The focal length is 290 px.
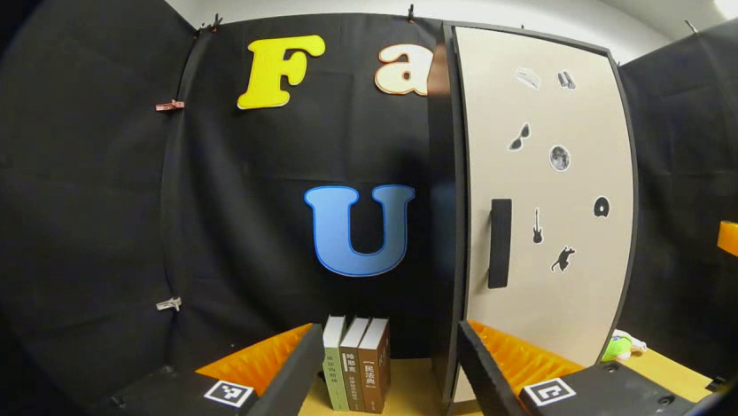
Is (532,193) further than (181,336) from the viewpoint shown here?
No

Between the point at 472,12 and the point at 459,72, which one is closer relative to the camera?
the point at 459,72

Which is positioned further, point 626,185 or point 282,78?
point 282,78

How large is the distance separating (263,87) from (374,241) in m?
0.665

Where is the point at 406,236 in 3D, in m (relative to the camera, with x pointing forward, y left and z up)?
(0.836, -0.110, -0.097)

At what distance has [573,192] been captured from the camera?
39.1 centimetres

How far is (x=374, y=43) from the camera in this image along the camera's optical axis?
0.838m

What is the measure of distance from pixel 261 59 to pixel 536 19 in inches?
45.40

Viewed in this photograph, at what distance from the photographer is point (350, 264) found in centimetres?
83.5

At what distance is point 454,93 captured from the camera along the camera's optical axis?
0.414 metres

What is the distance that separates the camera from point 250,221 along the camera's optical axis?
0.793 m

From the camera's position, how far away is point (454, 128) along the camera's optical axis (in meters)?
0.416

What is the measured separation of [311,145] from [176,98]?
522 millimetres

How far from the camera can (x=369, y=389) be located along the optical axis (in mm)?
505

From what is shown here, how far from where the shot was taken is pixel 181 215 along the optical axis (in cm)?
72.7

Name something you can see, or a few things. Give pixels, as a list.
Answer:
- small green toy [619, 347]

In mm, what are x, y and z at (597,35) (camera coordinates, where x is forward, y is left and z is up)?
(764, -1088, 933)

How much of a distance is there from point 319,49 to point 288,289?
898 mm
